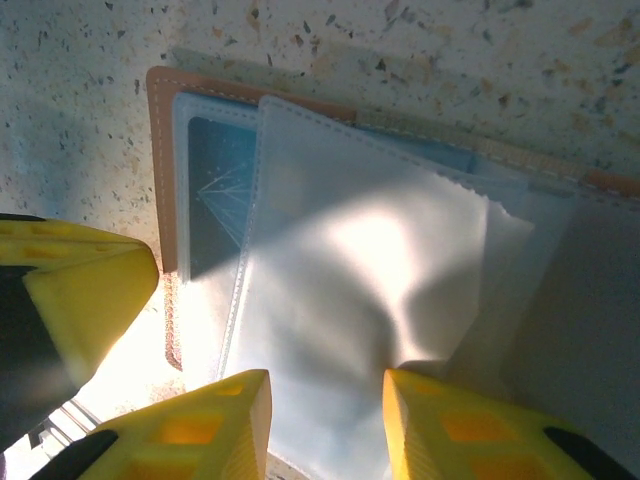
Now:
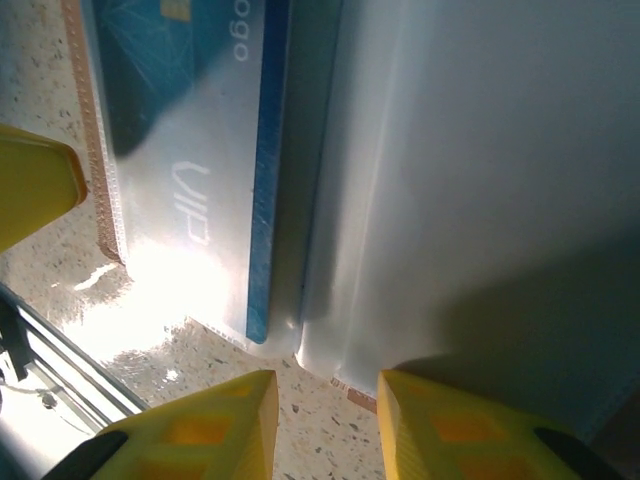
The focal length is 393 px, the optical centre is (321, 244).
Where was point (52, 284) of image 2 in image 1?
hidden
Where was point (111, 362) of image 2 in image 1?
hidden
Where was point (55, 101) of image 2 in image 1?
[132, 232]
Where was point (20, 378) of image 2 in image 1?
[33, 446]
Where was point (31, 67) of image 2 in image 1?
[110, 199]
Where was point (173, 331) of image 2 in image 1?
hidden
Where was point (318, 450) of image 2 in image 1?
out of view
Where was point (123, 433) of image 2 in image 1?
on the gripper
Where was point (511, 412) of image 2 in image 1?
on the gripper
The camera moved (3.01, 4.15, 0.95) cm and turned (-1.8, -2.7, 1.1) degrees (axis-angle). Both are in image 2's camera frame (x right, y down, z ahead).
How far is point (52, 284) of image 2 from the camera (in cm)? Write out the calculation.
Match in image 1: hidden, so can't triangulate
Depth: about 19.9 cm
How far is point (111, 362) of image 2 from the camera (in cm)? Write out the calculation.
Match in image 1: hidden, so can't triangulate
Depth: about 19.5 cm
